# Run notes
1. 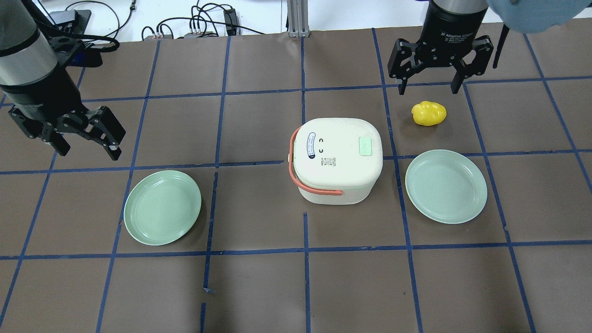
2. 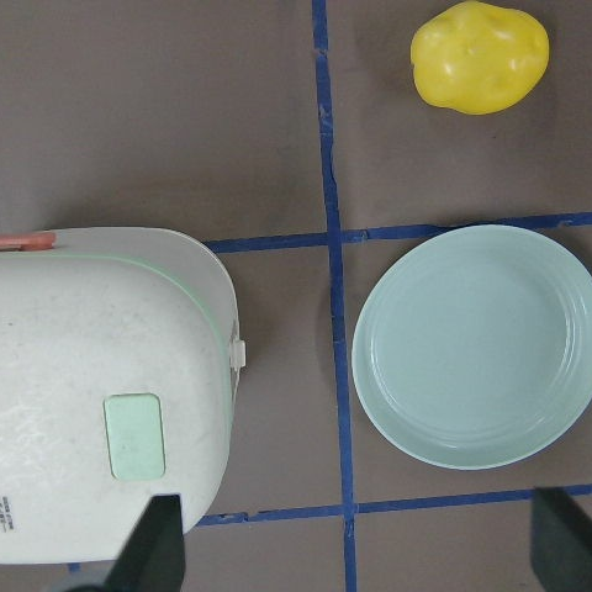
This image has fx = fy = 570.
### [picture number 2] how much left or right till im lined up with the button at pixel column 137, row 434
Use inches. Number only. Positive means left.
+4

